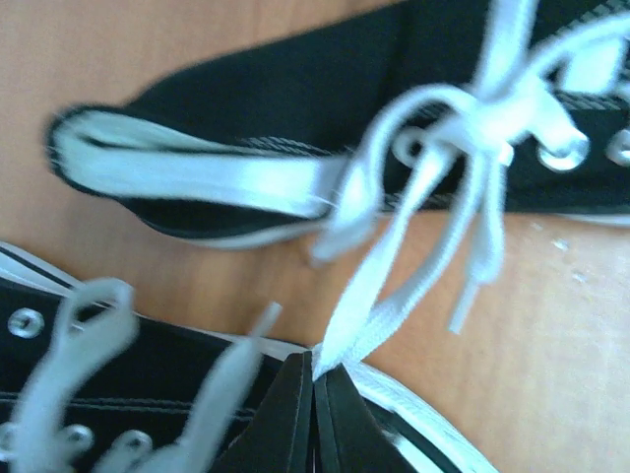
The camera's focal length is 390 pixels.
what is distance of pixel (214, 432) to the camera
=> 10.0 cm
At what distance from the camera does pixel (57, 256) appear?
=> 16.4 cm
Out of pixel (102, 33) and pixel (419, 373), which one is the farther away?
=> Pixel (102, 33)
